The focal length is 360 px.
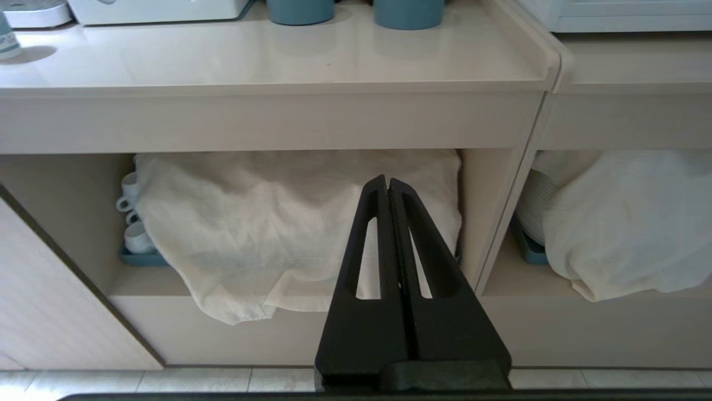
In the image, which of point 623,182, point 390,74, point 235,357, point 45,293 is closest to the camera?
point 390,74

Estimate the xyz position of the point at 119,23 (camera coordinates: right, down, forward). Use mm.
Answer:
(-425, -317, 639)

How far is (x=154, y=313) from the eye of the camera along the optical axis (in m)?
0.858

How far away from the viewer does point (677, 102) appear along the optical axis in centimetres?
46.8

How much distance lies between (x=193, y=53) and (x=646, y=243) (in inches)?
36.75

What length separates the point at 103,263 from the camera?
0.803 metres

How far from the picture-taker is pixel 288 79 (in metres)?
0.465

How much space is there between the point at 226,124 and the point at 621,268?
84.0cm

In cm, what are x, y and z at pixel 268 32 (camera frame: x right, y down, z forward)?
(-14.9, -28.3, 60.1)

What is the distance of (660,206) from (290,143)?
0.732 metres

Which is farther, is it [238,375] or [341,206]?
[238,375]

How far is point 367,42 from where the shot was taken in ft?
1.817

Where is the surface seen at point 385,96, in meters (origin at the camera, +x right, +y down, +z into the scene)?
(0.035, -0.136, 0.467)

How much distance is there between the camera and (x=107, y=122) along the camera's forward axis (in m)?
0.498

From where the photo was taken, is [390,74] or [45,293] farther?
[45,293]

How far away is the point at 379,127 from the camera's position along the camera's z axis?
50.1 cm

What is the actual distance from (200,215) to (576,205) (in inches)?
30.71

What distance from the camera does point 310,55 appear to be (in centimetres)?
52.1

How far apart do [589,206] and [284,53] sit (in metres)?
0.642

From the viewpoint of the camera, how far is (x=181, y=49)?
1.813 ft

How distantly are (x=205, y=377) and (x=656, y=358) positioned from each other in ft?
4.204

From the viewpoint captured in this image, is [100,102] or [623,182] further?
[623,182]

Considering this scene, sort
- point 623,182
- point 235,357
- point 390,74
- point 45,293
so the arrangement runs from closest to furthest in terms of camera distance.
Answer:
point 390,74 → point 623,182 → point 45,293 → point 235,357
